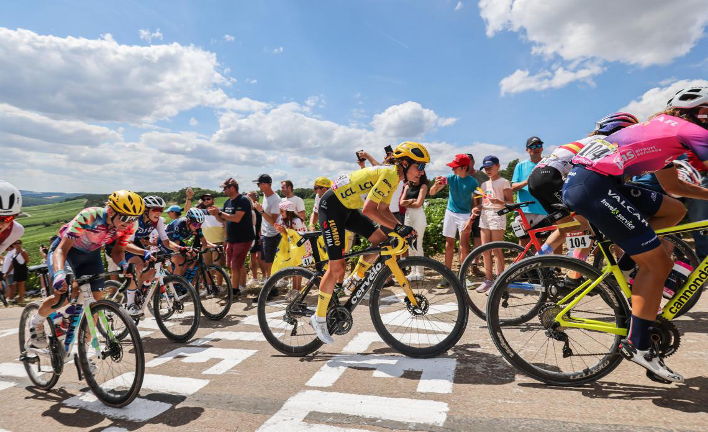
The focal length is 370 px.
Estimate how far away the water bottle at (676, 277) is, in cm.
313.3
